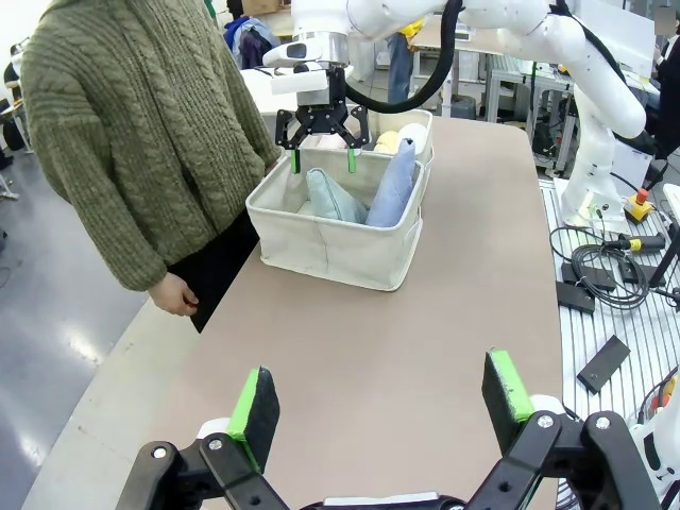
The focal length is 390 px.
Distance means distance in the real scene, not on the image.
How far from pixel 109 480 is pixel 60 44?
151.5 centimetres

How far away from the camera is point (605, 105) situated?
68.7 centimetres

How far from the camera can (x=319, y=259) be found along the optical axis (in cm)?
67.5

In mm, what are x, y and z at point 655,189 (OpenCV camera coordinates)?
(2342, -521, 2135)

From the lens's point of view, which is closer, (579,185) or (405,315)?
(405,315)

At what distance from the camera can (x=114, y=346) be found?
5.503 ft

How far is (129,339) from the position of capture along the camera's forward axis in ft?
5.528

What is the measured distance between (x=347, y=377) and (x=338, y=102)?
41.0 cm

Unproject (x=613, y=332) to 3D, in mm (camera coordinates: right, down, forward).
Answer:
(620, 162, 705)

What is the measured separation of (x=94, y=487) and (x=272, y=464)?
4.279ft

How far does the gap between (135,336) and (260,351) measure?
1.418 meters

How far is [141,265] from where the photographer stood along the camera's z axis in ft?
1.976

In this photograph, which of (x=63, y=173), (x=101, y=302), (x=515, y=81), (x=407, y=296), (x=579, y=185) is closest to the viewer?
(x=63, y=173)

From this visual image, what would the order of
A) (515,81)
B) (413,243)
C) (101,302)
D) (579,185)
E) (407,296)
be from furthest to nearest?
(515,81) > (101,302) > (579,185) > (413,243) > (407,296)

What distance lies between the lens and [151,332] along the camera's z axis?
1.708 m

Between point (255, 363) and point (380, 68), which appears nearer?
point (255, 363)

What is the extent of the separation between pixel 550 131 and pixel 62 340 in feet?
11.710

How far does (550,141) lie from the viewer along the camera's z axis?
8.055 feet

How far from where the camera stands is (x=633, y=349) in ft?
2.179

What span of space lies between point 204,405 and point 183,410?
1.43 inches

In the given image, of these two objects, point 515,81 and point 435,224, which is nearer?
point 435,224

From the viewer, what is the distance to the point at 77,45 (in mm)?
427

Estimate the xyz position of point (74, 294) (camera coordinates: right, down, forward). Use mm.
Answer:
(-1610, 212, 1966)
